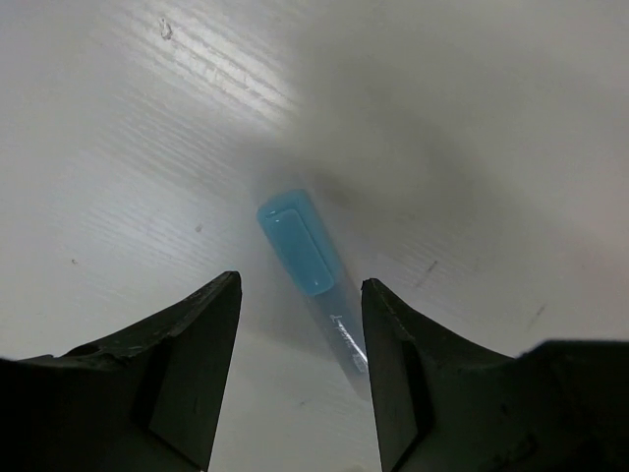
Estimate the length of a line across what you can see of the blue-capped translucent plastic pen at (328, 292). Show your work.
True size ≈ 2.3 cm
Endpoints: (308, 304), (349, 281)
Size in pixels = sqrt((349 - 308)^2 + (304 - 281)^2) = 47 px
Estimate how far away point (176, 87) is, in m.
0.158
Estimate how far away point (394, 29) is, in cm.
14.9
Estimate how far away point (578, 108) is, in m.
0.159
